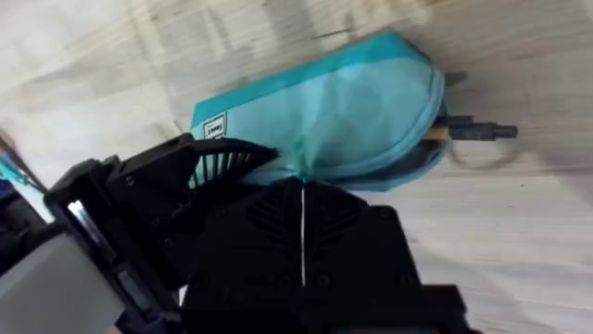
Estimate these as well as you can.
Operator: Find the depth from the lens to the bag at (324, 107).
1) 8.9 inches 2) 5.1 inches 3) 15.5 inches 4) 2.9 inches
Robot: 1) 8.9 inches
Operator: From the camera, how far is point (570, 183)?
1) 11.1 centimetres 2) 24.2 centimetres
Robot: 2) 24.2 centimetres
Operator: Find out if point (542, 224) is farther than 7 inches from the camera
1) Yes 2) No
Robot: 1) Yes
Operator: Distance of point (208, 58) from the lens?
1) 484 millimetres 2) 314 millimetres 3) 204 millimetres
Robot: 2) 314 millimetres
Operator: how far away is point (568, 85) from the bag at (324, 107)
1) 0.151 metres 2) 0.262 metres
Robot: 1) 0.151 metres
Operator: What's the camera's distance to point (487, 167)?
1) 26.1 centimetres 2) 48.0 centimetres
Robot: 1) 26.1 centimetres
